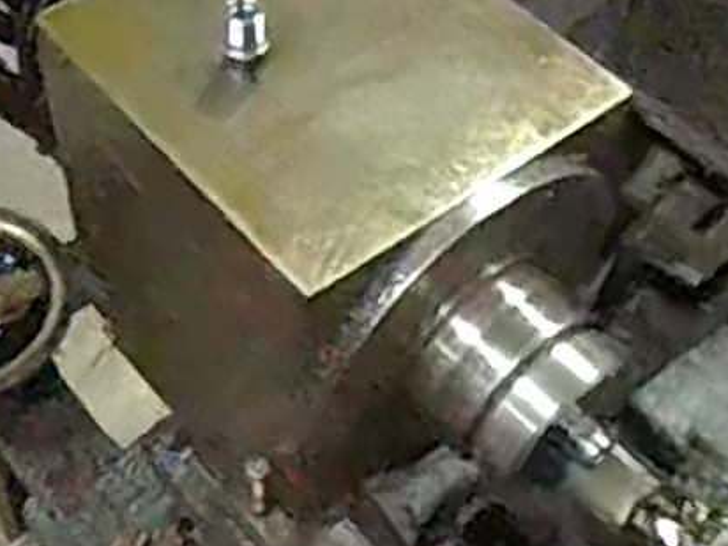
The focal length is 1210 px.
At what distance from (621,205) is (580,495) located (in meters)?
0.20

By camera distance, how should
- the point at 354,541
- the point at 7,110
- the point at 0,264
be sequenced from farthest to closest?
the point at 0,264, the point at 7,110, the point at 354,541

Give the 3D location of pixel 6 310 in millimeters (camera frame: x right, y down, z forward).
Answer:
(-213, 22, 703)

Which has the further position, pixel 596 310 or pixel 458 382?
pixel 596 310

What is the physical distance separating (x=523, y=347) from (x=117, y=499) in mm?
330

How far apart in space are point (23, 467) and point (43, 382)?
0.175 ft

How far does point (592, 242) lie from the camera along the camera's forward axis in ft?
2.33

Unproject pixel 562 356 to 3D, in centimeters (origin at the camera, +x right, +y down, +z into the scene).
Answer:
(7.0, 3.0, 43.6)

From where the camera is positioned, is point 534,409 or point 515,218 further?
point 515,218

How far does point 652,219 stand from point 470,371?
304mm

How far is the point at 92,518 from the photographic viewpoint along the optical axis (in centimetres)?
68.3

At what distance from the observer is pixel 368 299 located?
0.41 metres

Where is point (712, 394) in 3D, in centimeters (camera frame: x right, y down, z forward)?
(29.0, 10.2, 103.6)

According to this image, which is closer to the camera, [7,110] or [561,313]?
[7,110]

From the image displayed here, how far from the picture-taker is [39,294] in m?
0.71

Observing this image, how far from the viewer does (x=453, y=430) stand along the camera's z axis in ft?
1.45

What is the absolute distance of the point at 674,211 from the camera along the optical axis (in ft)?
2.31

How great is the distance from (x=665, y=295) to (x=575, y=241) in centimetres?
6.7

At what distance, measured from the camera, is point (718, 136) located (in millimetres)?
642

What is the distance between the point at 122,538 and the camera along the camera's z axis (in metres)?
0.67

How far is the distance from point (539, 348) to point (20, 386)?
38.5cm

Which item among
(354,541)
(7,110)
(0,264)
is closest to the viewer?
(354,541)

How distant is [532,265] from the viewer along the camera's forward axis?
0.71 metres
